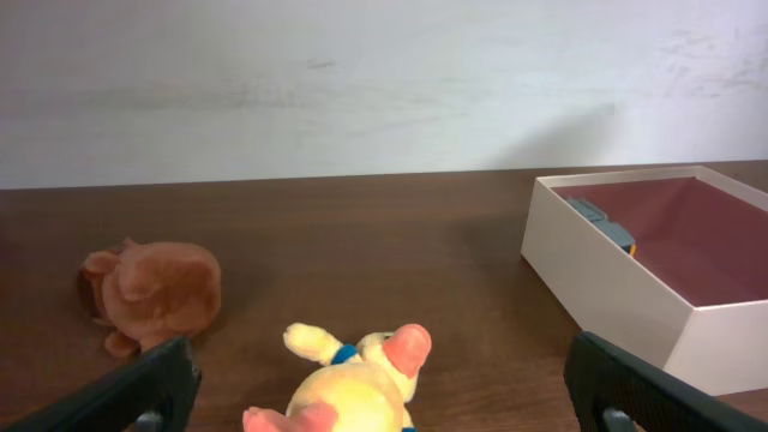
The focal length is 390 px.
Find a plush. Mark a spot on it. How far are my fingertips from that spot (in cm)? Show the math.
Where the fingertips would meet: pixel (381, 354), depth: about 9.5 cm
Plush: pixel (148, 283), depth: about 28.6 cm
Ahead = object depth - fingertip depth = 28.6 - 9.5 = 19.1 cm
Right of the fingertips: about -17.5 cm
Down from the fingertips: about 1.6 cm
Total distance = sqrt(ahead^2 + right^2 + down^2) = sqrt(19.1^2 + (-17.5)^2 + 1.6^2) = 26.0 cm
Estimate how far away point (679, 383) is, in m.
0.067
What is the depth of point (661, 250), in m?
0.431
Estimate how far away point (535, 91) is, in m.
0.574
